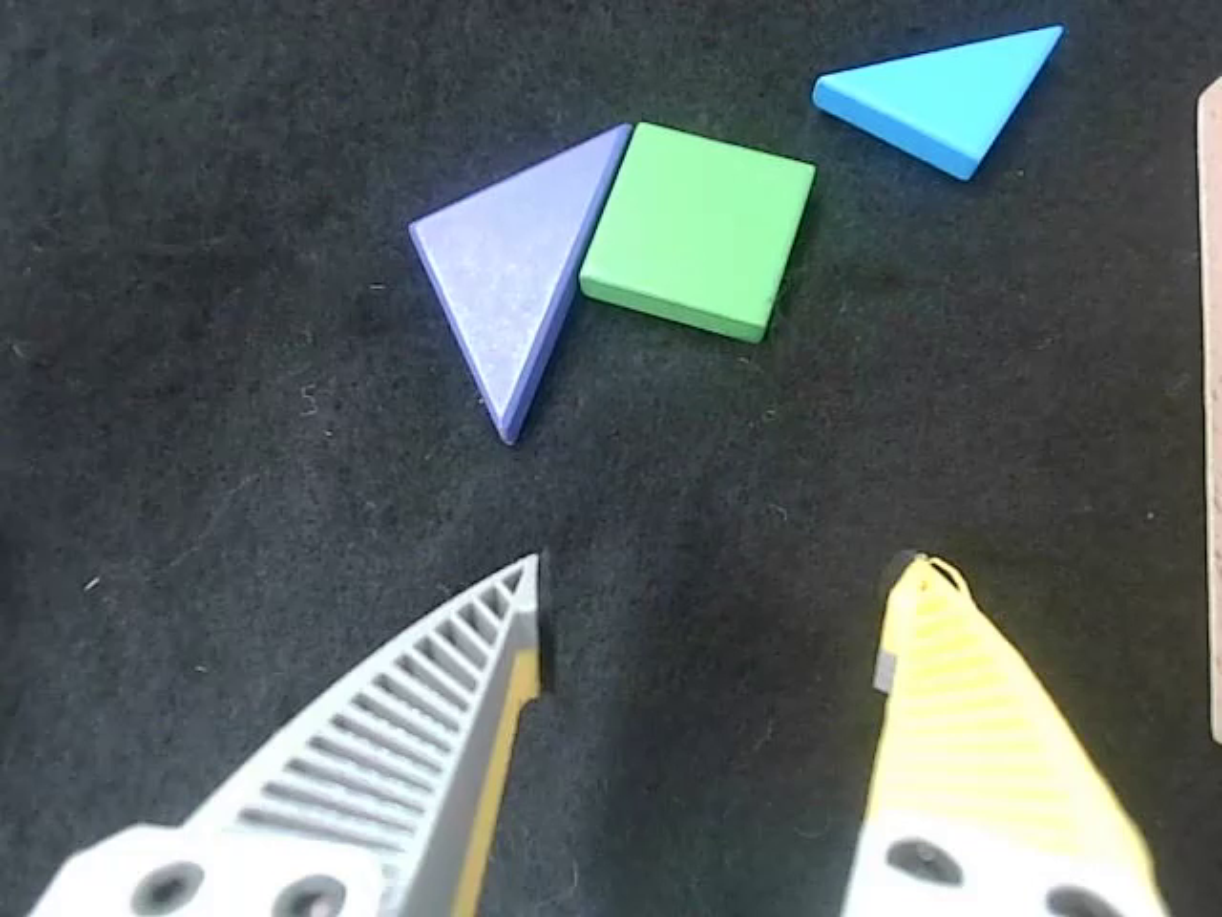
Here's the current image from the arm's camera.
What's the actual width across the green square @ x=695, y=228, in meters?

0.036 m

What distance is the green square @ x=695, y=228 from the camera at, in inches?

6.6 in

